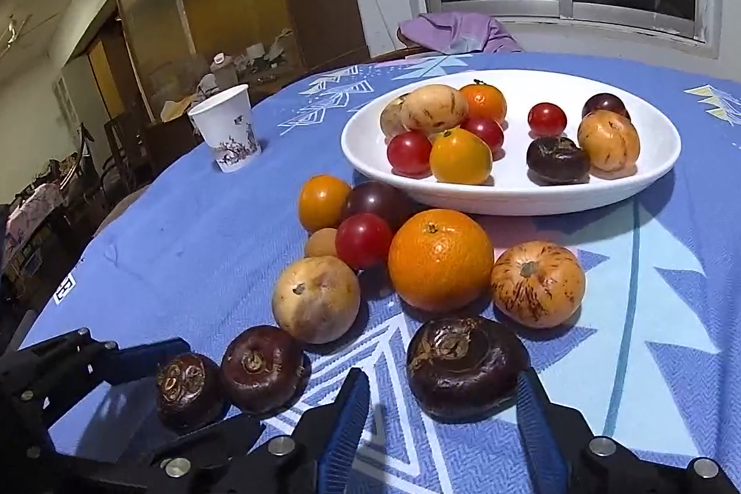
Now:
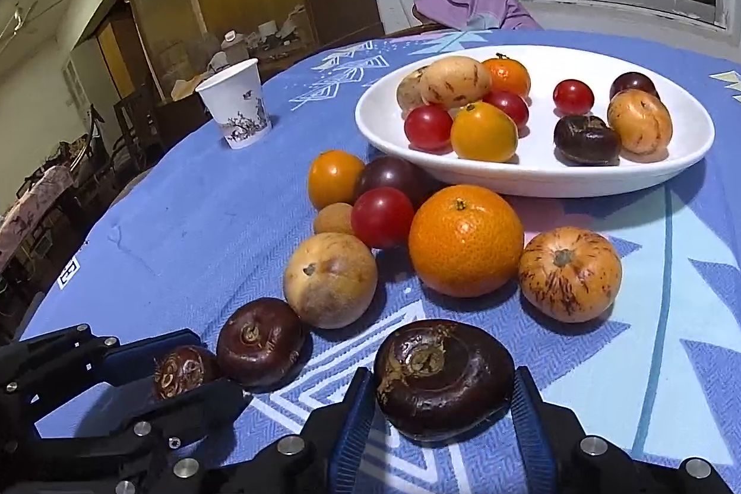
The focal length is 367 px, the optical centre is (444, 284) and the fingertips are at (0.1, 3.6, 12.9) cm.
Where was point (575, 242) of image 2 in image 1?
[540, 254]
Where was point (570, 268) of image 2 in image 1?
[535, 277]
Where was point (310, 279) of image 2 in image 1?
[302, 296]
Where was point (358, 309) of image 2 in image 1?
[347, 322]
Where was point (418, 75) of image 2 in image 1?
[400, 102]
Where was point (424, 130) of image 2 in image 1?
[405, 155]
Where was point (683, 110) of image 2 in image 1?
[652, 127]
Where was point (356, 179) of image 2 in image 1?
[343, 202]
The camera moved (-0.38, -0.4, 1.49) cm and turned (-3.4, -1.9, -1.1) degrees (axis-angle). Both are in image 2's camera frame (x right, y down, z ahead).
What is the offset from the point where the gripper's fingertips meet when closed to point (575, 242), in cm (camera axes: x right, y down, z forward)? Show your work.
Match in image 1: (540, 254)
Lens distortion: too large to triangulate
Depth ≈ 13.3 cm
Right of the camera ≈ 5.0 cm
Down from the camera ≈ -1.6 cm
From the fingertips = (right, down, depth) - fingertips = (5.0, -1.6, 13.3) - (0.1, 3.6, 12.9) = (4.9, -5.2, 0.4) cm
Between the fingers? no
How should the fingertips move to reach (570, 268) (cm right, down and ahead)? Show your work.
Match in image 1: (535, 277)
Lens distortion: too large to triangulate
Depth ≈ 12.8 cm
Right of the camera ≈ 4.6 cm
Down from the camera ≈ -0.6 cm
From the fingertips = (right, down, depth) - fingertips = (4.6, -0.6, 12.8) - (0.1, 3.6, 12.9) = (4.5, -4.2, -0.1) cm
Between the fingers? no
